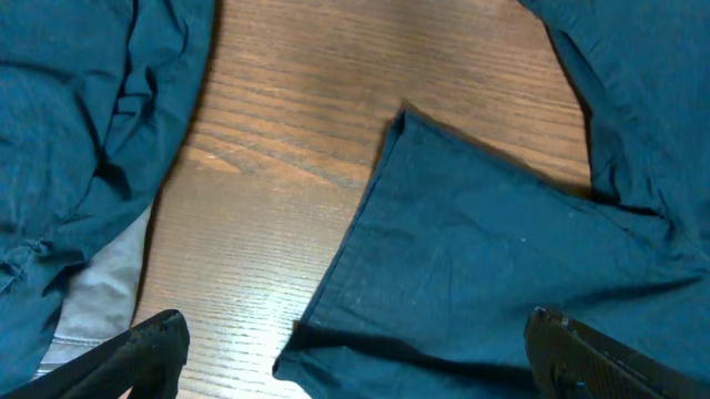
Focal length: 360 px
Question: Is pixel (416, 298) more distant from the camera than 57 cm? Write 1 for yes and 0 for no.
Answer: 0

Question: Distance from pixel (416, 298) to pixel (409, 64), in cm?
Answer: 18.8

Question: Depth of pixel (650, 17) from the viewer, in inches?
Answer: 11.8

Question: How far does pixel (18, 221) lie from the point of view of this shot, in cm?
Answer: 22.7

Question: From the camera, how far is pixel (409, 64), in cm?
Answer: 29.0

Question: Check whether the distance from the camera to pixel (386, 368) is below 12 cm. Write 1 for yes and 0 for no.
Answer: 0

